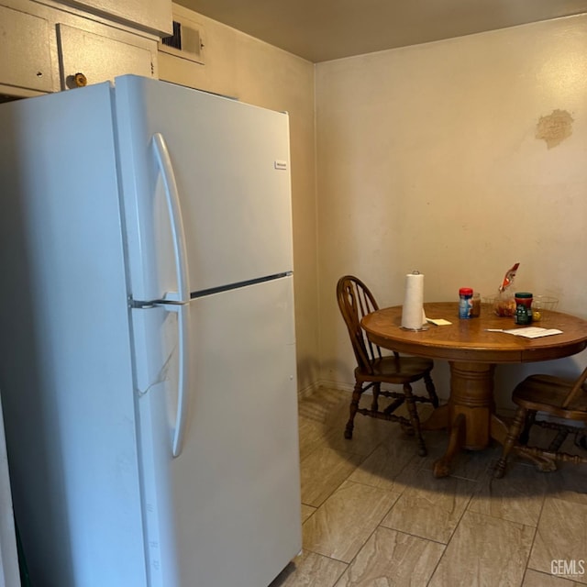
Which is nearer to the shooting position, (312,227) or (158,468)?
(158,468)

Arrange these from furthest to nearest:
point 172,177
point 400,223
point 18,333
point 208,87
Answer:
point 400,223 > point 208,87 > point 18,333 > point 172,177

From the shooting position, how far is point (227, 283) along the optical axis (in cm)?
158

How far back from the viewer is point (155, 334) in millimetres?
1376

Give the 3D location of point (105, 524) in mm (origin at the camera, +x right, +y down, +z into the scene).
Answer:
(-547, 669, 1548)

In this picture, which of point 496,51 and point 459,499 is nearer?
point 459,499

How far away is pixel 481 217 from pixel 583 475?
61.6 inches

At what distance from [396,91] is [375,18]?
69 cm

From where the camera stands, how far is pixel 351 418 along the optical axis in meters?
3.11

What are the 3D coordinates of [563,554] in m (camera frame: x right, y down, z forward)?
(1.05, 1.01, 2.06)

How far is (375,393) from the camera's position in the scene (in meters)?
3.22

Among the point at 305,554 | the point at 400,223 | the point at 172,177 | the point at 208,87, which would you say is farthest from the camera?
the point at 400,223

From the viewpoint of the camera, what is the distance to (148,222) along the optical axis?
52.3 inches

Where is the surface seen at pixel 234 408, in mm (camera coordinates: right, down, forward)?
(-182, 354, 1643)

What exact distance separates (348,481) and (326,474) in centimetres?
13

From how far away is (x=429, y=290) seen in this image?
357 centimetres

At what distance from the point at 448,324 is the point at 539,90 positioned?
1483 mm

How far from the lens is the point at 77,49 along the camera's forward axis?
1.67m

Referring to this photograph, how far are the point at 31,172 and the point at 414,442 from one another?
2.42 meters

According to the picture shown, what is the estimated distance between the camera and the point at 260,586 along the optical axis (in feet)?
5.97

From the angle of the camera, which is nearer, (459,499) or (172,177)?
(172,177)

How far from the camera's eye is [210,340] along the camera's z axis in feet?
5.00

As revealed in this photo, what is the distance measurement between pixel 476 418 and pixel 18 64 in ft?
8.30
